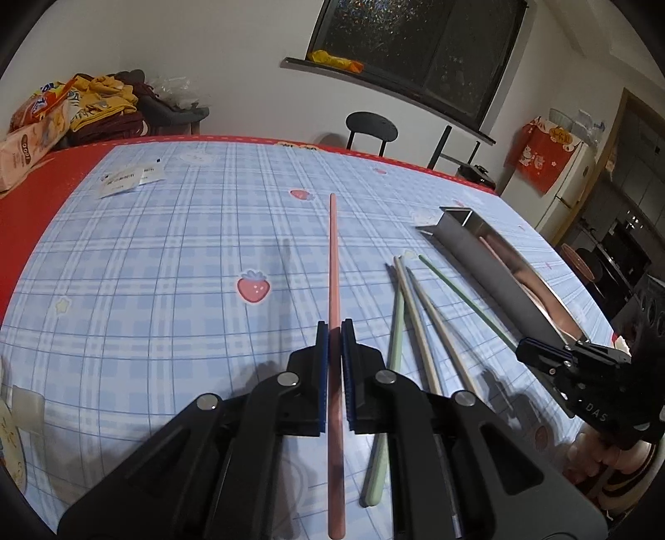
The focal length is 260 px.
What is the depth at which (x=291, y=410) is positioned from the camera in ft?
0.228

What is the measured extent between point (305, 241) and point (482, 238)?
27.2cm

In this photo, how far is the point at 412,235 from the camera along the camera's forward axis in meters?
0.310

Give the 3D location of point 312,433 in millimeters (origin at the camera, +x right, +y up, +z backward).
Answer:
(-6, -51, -66)

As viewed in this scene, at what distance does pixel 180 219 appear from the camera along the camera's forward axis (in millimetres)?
210

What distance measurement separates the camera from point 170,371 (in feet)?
0.381

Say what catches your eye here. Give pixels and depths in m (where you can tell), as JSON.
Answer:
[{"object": "pink chopstick", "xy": [334, 258]}, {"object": "paper card", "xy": [129, 179], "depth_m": 0.221}, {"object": "snack bags", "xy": [38, 137]}]

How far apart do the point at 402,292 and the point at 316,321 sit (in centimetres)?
8.9

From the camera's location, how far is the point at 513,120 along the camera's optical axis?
1.381 m

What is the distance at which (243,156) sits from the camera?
1.144 ft

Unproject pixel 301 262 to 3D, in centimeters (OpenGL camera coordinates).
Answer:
(-2.6, 0.3, -21.5)

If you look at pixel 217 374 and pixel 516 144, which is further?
pixel 516 144

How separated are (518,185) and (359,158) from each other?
1.824 metres

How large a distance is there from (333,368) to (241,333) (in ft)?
0.243

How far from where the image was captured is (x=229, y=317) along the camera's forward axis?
6.17 inches

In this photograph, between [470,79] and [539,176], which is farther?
[539,176]

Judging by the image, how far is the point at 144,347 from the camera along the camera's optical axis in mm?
120

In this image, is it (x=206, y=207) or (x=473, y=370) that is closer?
(x=473, y=370)
